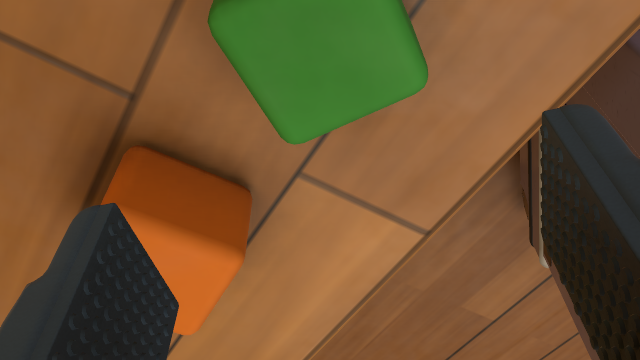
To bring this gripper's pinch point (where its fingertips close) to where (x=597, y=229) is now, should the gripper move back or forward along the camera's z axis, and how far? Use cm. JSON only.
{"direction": "back", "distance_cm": 3.7}

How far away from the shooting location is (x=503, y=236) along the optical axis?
55.36 inches

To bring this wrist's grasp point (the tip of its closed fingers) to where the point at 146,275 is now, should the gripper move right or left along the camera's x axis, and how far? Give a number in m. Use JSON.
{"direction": "left", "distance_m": 0.046}

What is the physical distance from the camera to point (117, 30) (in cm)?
24.4

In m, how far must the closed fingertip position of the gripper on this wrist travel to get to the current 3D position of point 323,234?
0.193

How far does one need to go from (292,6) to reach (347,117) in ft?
0.156

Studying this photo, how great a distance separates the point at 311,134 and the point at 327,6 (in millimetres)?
51

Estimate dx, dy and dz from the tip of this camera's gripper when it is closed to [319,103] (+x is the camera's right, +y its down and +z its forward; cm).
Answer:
(-0.4, -3.8, 7.4)

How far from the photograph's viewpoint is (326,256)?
33.3 centimetres

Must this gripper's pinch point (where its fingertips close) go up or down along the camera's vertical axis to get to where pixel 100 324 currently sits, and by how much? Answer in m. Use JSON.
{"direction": "down", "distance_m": 0.019}

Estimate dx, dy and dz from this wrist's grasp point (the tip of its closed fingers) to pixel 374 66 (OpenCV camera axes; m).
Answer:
(0.016, -0.050, 0.065)

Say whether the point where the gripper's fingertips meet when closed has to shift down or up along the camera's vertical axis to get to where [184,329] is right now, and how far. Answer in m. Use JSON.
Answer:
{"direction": "down", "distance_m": 0.067}

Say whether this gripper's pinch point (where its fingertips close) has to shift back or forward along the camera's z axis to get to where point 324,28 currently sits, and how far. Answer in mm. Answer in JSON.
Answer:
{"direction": "forward", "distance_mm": 56}

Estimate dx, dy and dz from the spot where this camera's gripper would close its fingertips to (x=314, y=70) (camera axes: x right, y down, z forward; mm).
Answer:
(-6, -49, 66)

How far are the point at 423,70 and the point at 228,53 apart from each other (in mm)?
71

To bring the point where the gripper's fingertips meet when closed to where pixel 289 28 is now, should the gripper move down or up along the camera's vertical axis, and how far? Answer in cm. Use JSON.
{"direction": "up", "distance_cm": 6.1}

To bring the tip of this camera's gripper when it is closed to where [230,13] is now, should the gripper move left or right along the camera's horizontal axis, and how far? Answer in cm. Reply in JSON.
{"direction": "left", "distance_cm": 3.4}

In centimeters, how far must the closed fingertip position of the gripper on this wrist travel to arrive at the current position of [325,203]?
17.7

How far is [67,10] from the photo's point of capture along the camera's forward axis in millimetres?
238

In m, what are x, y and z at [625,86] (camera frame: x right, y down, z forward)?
(0.340, -0.104, 0.612)
